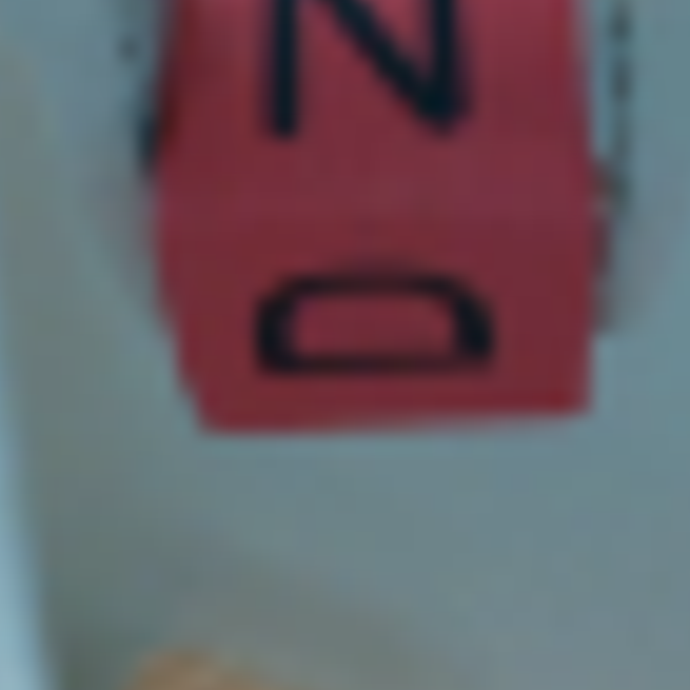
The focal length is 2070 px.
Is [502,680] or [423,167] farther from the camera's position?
[502,680]

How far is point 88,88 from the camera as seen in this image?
0.16 meters

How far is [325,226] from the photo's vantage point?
0.17m

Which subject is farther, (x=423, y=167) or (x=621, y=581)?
(x=621, y=581)

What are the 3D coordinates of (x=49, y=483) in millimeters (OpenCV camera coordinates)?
(-61, 28, 434)

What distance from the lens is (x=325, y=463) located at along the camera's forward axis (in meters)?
0.40

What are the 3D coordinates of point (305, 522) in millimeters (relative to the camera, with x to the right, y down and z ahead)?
(-8, 35, 411)

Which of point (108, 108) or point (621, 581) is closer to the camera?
point (108, 108)

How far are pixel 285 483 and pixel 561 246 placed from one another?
0.791 ft

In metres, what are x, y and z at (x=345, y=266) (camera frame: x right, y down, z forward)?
(0.000, -0.007, 0.172)

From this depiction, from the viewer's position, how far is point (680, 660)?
0.40 metres

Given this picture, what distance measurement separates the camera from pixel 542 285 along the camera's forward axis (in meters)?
0.17

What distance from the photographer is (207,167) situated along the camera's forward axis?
0.552 feet

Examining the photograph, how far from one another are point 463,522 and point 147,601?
9.1 cm

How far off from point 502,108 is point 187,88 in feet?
0.09

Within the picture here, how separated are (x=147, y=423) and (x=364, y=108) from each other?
0.794 feet

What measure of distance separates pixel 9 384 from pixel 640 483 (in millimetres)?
128

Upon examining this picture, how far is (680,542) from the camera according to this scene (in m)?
0.37

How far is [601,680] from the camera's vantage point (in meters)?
0.41

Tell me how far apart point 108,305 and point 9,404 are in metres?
0.05

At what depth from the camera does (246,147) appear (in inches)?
6.64
